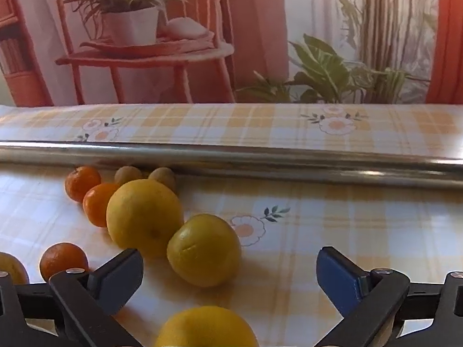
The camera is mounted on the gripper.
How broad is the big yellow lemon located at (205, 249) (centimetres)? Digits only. 4.5
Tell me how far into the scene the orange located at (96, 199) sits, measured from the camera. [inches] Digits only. 10.2
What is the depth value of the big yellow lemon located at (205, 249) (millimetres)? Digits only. 202
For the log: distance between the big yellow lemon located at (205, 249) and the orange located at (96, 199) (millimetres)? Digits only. 110
